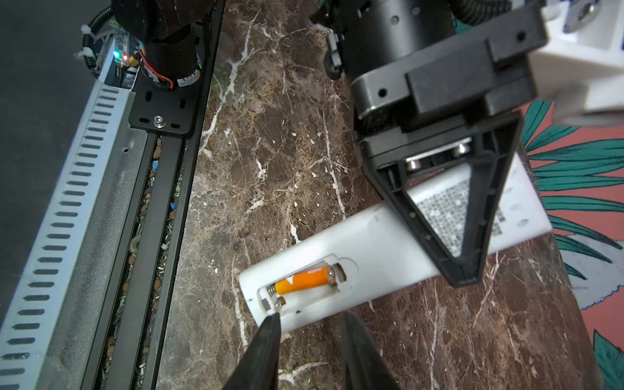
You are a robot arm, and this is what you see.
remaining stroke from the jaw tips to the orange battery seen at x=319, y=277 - 1.6 in
